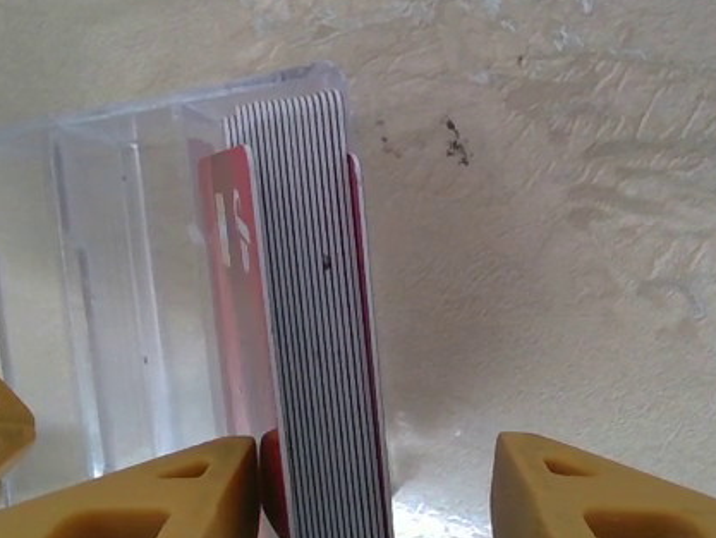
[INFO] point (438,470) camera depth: 17.5 centimeters
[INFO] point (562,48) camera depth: 14.9 centimeters
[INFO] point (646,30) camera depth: 14.3 centimeters
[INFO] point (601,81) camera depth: 14.8 centimeters
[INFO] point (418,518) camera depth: 17.9 centimeters
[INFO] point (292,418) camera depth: 9.4 centimeters
